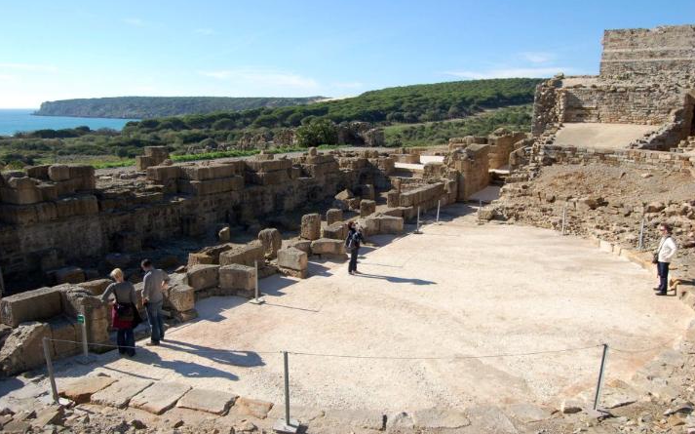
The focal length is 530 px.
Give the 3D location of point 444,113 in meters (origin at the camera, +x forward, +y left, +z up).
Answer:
(74.75, -13.79, 14.62)

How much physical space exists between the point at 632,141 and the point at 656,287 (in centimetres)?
1293

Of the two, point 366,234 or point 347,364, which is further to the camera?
point 366,234

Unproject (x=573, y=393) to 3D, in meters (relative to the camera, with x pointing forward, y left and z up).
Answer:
(6.66, -2.85, -2.22)

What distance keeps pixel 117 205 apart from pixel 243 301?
28.7ft

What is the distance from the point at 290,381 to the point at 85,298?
3.55 m

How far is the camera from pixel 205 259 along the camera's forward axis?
12.5 metres

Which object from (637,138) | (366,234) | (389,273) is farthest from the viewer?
(637,138)

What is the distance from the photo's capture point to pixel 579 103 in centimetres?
2608

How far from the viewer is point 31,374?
7275mm

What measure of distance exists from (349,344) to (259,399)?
1893 mm

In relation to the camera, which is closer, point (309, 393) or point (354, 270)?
point (309, 393)

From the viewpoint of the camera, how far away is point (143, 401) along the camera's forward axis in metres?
6.37

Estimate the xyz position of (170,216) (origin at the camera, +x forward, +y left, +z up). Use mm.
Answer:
(18135, 6092, 34)

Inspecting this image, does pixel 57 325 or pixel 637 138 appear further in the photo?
pixel 637 138

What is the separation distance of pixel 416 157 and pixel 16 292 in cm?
2045

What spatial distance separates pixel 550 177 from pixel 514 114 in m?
49.6

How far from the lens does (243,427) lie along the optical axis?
5.84m

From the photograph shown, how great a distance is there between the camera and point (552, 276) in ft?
36.5

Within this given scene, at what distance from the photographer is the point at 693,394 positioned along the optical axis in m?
6.34

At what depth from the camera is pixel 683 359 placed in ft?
23.8

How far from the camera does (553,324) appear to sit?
8716 mm

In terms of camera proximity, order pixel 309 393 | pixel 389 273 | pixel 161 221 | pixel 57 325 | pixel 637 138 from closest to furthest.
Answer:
1. pixel 309 393
2. pixel 57 325
3. pixel 389 273
4. pixel 161 221
5. pixel 637 138
